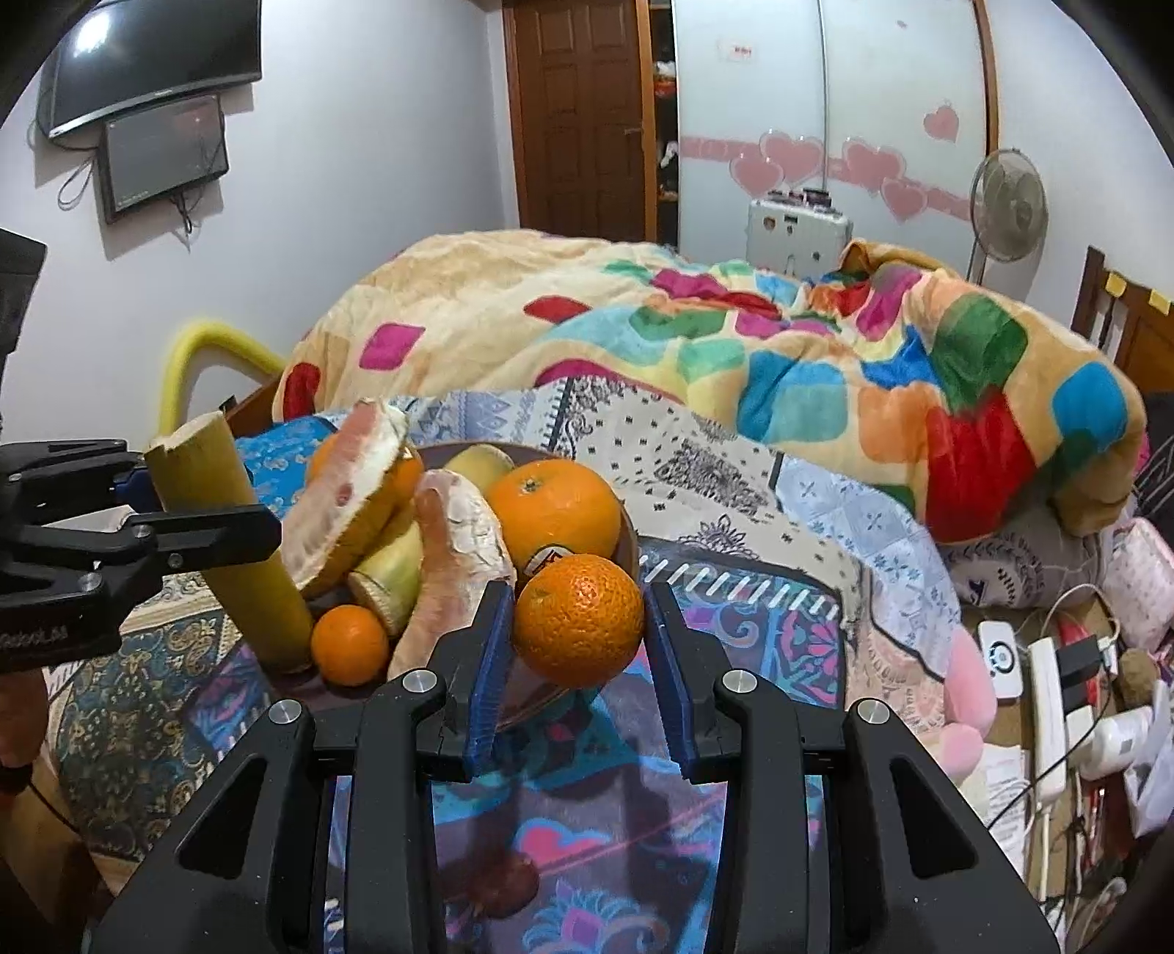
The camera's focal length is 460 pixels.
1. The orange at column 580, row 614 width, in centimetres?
I'd estimate 3.5 centimetres.
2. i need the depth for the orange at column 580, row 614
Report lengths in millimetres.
Close to 106 millimetres.
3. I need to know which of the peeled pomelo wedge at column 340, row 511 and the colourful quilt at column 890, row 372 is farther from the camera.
The colourful quilt is further away.
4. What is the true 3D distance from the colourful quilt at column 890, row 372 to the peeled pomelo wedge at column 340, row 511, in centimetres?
About 60.9 centimetres apart.
